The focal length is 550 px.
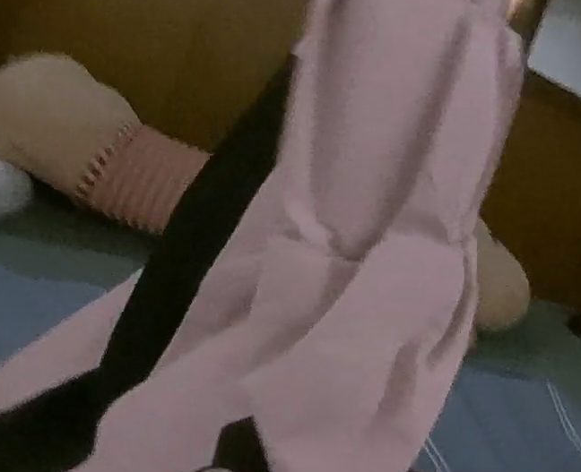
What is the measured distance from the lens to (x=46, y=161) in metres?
0.784

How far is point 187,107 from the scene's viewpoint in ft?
3.620

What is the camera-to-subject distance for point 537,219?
1.300m

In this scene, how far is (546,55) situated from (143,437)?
4.390 ft

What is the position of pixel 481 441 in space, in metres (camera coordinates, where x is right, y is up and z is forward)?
(0.252, -0.273, 0.667)

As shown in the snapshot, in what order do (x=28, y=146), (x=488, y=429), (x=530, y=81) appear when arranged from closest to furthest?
(x=488, y=429), (x=28, y=146), (x=530, y=81)

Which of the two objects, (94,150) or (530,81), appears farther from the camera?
(530,81)

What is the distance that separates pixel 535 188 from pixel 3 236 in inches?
45.69

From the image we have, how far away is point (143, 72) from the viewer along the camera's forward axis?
1.064 meters

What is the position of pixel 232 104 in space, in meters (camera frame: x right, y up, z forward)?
(-0.119, 0.270, 1.114)

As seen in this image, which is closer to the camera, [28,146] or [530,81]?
[28,146]

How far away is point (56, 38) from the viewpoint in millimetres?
1009

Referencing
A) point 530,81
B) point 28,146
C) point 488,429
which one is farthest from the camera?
point 530,81

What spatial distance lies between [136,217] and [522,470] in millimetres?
670

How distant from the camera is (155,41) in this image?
3.429 feet

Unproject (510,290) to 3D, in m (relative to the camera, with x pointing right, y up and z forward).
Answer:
(0.405, -0.100, 0.962)

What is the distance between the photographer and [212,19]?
1046mm

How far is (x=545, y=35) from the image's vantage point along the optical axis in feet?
3.811

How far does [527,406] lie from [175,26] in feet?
3.104

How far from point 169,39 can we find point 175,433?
1059 millimetres

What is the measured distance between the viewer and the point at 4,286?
2.032ft

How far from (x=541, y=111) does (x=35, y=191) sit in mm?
1106

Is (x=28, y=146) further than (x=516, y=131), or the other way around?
(x=516, y=131)
